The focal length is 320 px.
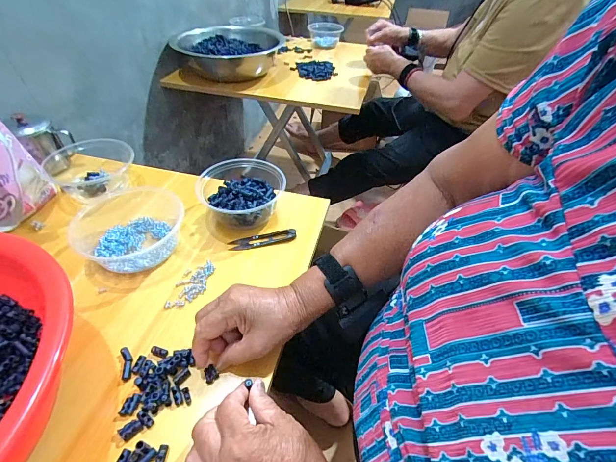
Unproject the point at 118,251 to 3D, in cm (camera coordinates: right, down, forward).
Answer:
(-26.6, 2.9, 45.3)

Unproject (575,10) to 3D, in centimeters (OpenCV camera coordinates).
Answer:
(55.9, -46.1, 67.2)

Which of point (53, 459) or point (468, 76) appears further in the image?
point (468, 76)

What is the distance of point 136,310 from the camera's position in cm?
40.6

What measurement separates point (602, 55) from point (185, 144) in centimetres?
109.3

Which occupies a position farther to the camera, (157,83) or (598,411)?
(157,83)

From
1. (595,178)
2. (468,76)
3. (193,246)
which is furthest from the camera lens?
(468,76)

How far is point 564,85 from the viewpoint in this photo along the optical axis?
0.646ft

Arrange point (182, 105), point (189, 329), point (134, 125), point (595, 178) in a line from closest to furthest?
point (595, 178), point (189, 329), point (134, 125), point (182, 105)

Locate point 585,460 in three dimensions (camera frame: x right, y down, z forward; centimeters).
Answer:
(11.5, 9.5, 13.3)

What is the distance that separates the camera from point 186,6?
37.02 inches

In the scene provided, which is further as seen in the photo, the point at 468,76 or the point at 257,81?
the point at 257,81

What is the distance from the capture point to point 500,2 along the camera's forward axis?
0.751 meters

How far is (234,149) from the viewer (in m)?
1.402

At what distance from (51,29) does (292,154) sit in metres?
0.821

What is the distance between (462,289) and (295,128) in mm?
1489

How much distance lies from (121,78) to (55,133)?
28.9 cm

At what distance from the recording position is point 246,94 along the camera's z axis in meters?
0.890

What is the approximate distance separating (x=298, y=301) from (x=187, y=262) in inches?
7.79

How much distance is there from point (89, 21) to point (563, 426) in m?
0.951

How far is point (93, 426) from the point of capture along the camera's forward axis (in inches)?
12.31

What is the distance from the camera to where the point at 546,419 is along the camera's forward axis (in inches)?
5.87

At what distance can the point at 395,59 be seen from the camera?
929 mm
